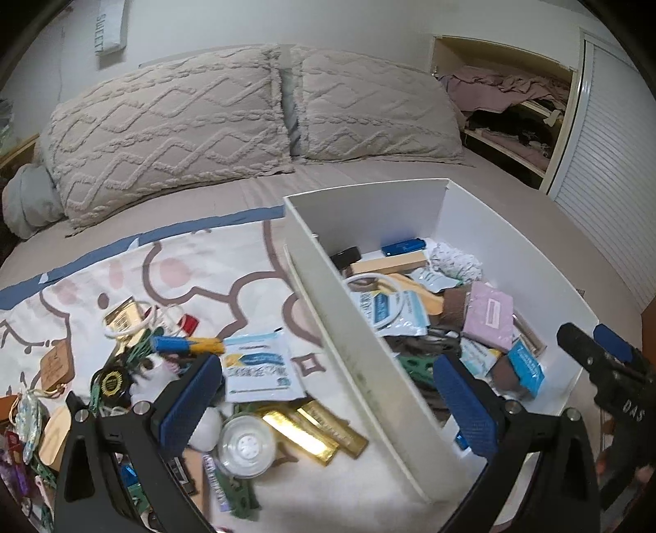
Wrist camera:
Measured from the camera, pixel (335, 128) is 591 millimetres away.
Taking depth into account, pixel (497, 301) and pixel (133, 202) are 758 millimetres apart.
Comparing pixel (356, 240) with pixel (497, 301), the nearer to the camera is pixel (497, 301).
From where the picture was taken, pixel (466, 224) is about 329 millimetres away.
The distance from the camera to pixel (331, 497) is 154 millimetres.
As the crow flies, pixel (466, 224) to pixel (356, 240) is 171 millimetres.
